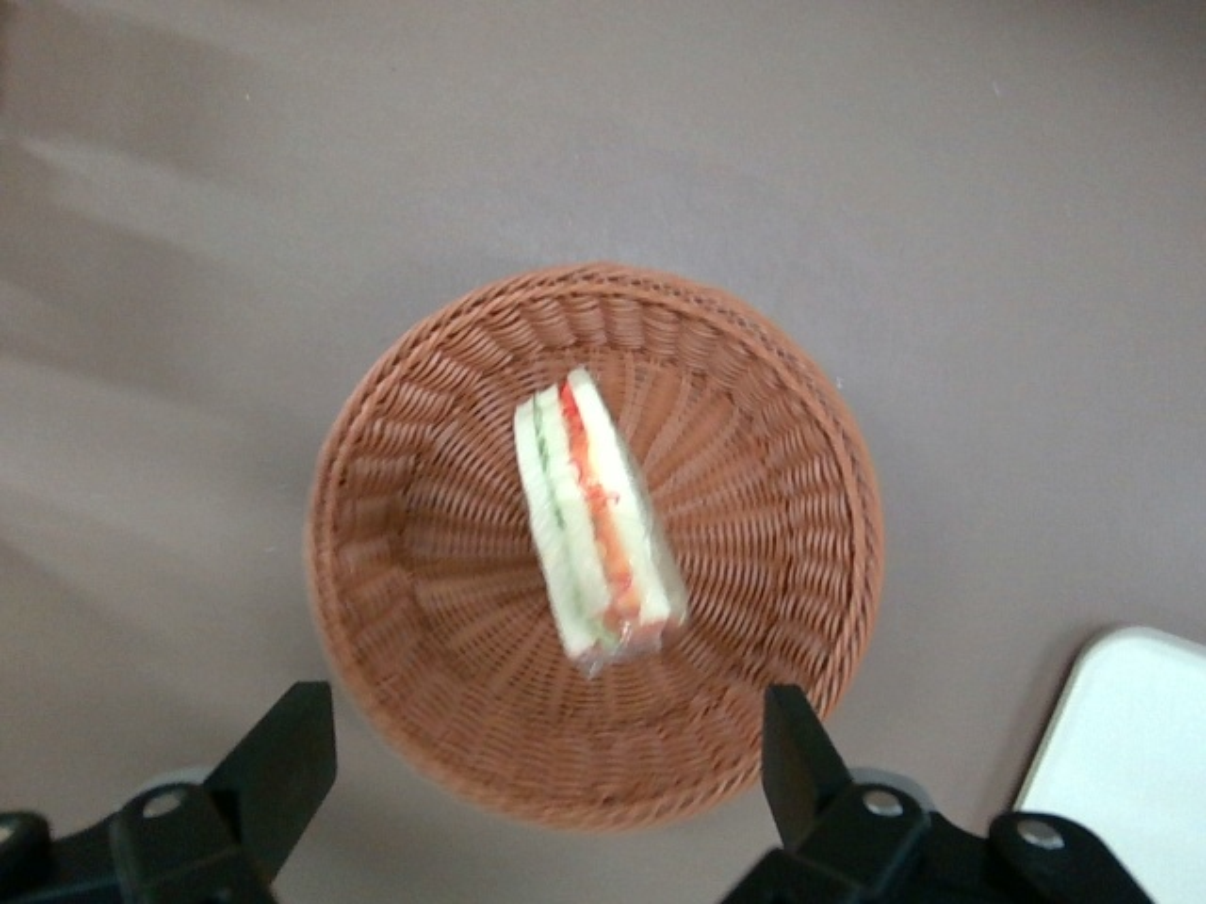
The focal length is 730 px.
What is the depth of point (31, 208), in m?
0.41
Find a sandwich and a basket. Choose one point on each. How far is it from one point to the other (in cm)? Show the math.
Sandwich: pixel (594, 520), depth ≈ 31.8 cm
Basket: pixel (426, 564), depth ≈ 41.3 cm
Gap across the image ≈ 10.2 cm
Depth gap = 41.3 - 31.8 = 9.5 cm
Distance = sqrt(gap across the image^2 + depth gap^2) = sqrt(10.2^2 + 9.5^2) = 13.9 cm
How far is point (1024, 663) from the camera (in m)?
0.43
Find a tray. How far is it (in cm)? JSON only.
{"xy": [1133, 752], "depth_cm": 43.2}
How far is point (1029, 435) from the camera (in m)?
0.42
